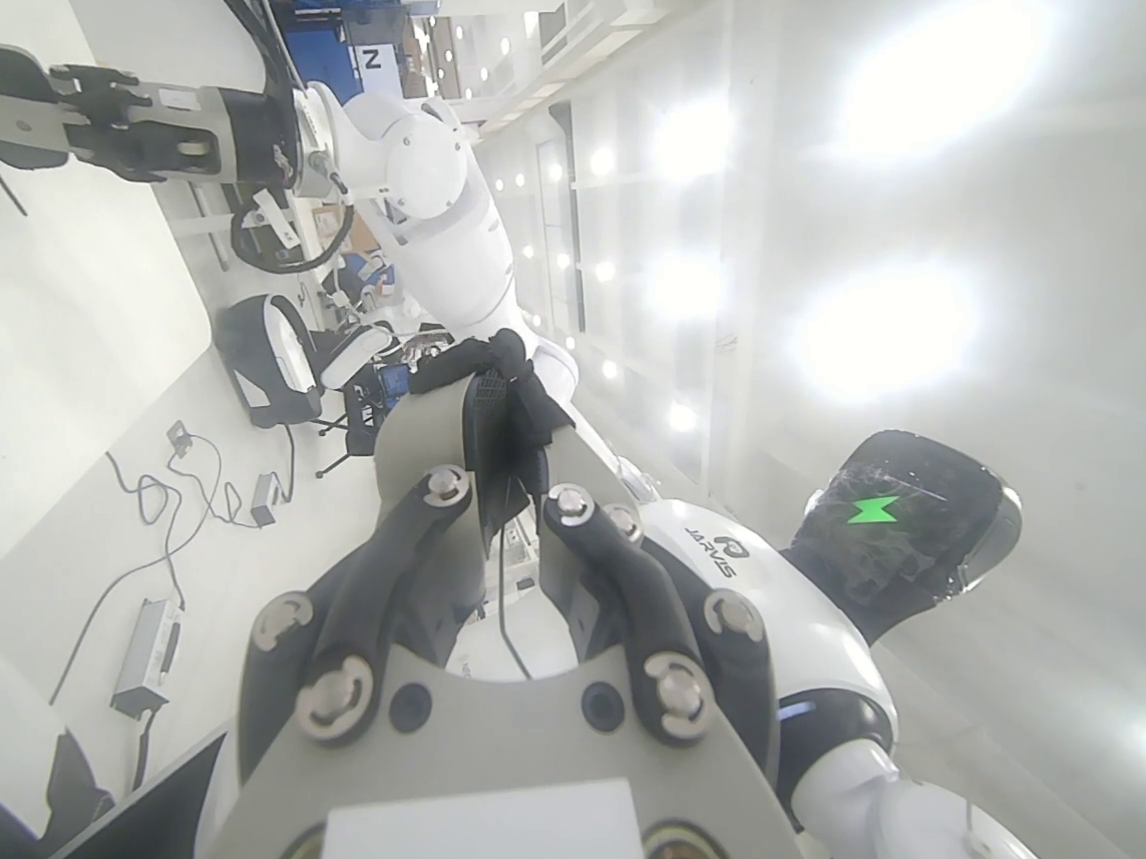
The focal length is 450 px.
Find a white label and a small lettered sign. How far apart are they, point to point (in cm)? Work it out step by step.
White label: at (480, 851), depth: about 4.7 cm
Small lettered sign: at (375, 57), depth: about 547.8 cm
Offset in the image plane: about 445.5 cm
Depth offset = 547.8 - 4.7 = 543.1 cm
Straight-line distance = sqrt(offset in the image plane^2 + depth offset^2) = sqrt(445.5^2 + 543.1^2) = 702.4 cm
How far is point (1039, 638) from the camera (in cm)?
314.8
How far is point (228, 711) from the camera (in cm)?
161.2
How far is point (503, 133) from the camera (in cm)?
741.6
